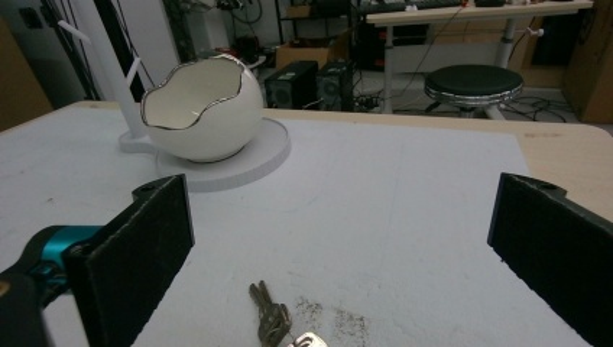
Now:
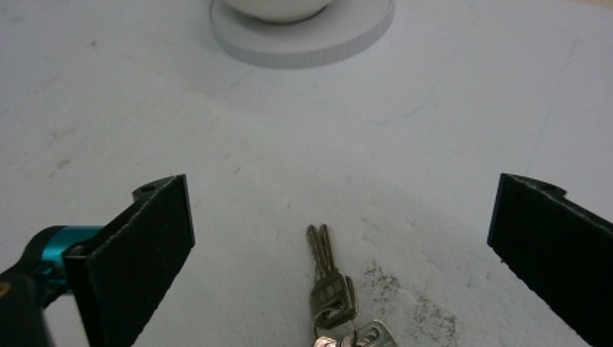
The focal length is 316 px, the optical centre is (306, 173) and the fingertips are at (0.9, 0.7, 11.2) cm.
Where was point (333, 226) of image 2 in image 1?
[268, 281]
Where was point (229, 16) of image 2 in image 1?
[171, 163]
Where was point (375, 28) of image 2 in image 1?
[279, 154]
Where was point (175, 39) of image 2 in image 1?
[126, 186]
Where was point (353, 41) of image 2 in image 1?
[265, 164]
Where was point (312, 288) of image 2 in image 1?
[258, 326]
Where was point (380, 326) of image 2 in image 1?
[313, 335]
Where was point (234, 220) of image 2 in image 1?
[190, 297]
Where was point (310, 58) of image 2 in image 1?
[236, 180]
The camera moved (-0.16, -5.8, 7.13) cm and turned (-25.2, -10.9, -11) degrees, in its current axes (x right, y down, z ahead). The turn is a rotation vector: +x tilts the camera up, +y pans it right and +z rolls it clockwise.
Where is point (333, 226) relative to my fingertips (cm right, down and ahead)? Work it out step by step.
Same point in image 1: (268, 281)
Lens distortion: small
With the camera's turn undone = (268, 281) rotated by (25.2, 10.9, 11) degrees = (324, 135)
Parallax in y = 135 - 226 = -91 px
Pixels from centre = 135 - 173 = -38 px
Depth = (focal length * move down - pixels from centre * move ahead) / parallax = (316 * (-5.8) - (-38) * 7.13) / (-91) = (-1832.8 - (-270.94)) / (-91) = -1561.86 / (-91) = 17.2 cm
Right of the camera = (x - centre x) * depth / focal length = (333 - 306) * 17.2 / 316 = 1.5 cm
Down from the camera = (y - centre y) * depth / focal length = (226 - 173) * 17.2 / 316 = 2.9 cm
Offset = (right, down, depth) - fingertips = (1.5, 2.9, 17.2) - (0.9, 0.7, 11.2) = (0.6, 2.2, 6.0) cm
Between the fingers? no
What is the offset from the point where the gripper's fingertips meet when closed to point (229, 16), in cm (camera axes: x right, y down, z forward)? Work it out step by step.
Same point in image 1: (171, 163)
Lens distortion: small
With the camera's turn undone = (171, 163) rotated by (25.2, 10.9, 11) degrees = (244, -5)
Parallax in y = -5 - 16 = -21 px
Pixels from centre = -5 - 173 = -178 px
Depth = (focal length * move down - pixels from centre * move ahead) / parallax = (316 * (-5.8) - (-178) * 7.13) / (-21) = (-1832.8 - (-1269.14)) / (-21) = -563.66 / (-21) = 26.8 cm
Right of the camera: about -6.6 cm
Down from the camera: about -13.5 cm
Offset = (right, down, depth) - fingertips = (-6.6, -13.5, 26.8) - (0.9, 0.7, 11.2) = (-7.5, -14.2, 15.6) cm
Between the fingers? no
